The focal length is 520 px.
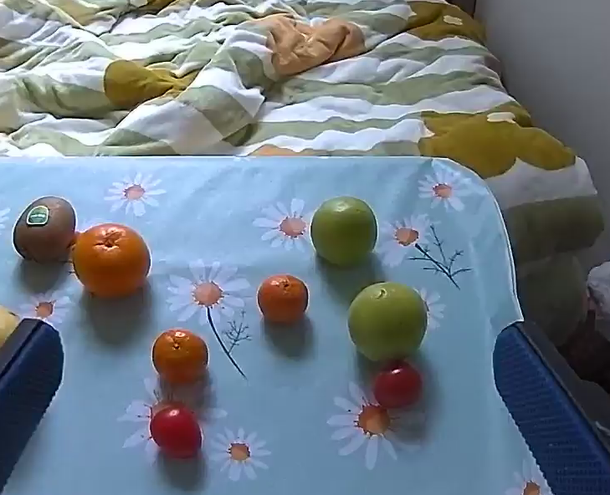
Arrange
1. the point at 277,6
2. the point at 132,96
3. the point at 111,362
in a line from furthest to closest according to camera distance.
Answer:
the point at 277,6 > the point at 132,96 > the point at 111,362

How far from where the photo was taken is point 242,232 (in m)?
0.430

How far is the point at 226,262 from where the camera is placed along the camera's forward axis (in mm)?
410

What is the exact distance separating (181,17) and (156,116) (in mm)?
498

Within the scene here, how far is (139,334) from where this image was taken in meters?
0.358

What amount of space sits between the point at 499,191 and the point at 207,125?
423 mm

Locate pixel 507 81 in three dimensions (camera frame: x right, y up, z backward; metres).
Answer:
(0.534, 0.417, -1.216)

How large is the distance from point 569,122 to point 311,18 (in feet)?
2.058

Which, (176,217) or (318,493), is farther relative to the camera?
(176,217)

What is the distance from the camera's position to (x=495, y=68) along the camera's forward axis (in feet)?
3.262

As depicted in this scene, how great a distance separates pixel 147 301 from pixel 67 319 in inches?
2.54

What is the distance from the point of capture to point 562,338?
75.1 centimetres

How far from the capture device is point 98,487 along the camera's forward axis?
281mm

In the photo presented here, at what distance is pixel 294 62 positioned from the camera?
0.931 m

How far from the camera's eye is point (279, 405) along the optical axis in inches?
13.18

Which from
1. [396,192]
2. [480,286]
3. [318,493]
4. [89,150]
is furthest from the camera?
[89,150]

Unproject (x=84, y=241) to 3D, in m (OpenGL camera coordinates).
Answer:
(-0.161, 0.002, -0.353)

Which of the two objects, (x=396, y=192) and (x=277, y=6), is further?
(x=277, y=6)

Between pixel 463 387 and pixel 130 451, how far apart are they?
0.755 feet

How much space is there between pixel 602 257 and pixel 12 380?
101.4cm

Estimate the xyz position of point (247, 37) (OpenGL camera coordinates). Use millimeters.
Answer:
(-106, 391, -899)

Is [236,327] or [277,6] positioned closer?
[236,327]

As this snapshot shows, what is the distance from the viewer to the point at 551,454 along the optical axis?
0.286ft
